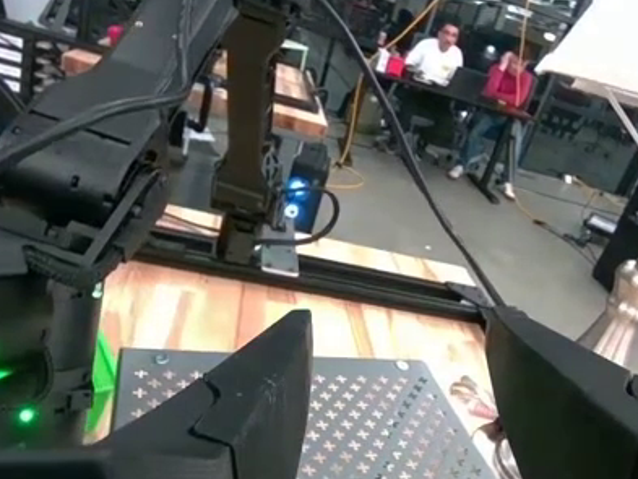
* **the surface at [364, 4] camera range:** 4.64 m.
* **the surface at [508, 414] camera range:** 0.10 m.
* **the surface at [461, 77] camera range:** 3.78 m.
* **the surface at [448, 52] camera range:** 3.65 m.
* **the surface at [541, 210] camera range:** 4.64 m.
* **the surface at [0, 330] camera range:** 0.22 m.
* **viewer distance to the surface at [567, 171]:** 5.19 m.
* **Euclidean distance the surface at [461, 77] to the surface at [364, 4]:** 1.39 m.
